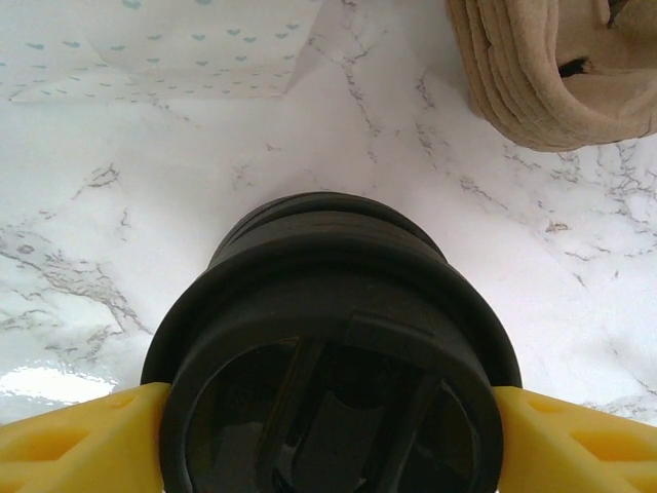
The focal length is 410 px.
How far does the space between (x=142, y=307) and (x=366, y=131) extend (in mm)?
132

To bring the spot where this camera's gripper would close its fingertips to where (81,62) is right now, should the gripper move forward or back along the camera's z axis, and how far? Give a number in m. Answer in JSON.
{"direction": "forward", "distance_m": 0.017}

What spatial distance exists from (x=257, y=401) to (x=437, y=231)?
0.145 meters

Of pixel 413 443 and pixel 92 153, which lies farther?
pixel 92 153

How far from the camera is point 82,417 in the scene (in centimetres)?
7.4

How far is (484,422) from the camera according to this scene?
0.270ft

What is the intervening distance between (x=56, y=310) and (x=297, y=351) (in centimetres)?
14.8

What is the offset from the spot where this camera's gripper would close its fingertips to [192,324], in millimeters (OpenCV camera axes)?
(-32, -19, 1)

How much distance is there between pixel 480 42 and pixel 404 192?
0.075m

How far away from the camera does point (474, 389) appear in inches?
3.14

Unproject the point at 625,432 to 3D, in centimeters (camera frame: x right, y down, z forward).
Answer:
(5.1, 3.2, 6.9)

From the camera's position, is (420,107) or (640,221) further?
(640,221)

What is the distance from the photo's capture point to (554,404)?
3.13 inches

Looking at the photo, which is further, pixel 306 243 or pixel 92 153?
pixel 92 153

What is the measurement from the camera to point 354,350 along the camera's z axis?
8.0cm

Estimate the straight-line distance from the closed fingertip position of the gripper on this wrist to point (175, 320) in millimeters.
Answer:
41

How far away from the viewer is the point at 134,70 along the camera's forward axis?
0.399 feet

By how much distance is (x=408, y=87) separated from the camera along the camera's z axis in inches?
7.58

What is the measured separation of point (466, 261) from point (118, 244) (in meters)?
0.167

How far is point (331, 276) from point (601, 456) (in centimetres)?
5.8

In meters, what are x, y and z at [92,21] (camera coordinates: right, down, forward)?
(-0.053, -0.051, 0.090)

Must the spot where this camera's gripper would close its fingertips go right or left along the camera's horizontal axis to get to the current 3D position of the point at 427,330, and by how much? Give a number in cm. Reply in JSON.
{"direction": "right", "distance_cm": 1.9}

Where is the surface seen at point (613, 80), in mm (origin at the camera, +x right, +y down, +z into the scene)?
(105, -62, 147)

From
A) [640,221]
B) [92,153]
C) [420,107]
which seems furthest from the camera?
[640,221]

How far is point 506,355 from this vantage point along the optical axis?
3.75 inches

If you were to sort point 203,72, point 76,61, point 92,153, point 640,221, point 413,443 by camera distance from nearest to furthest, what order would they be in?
point 413,443
point 76,61
point 203,72
point 92,153
point 640,221

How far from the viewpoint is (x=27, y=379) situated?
176 mm
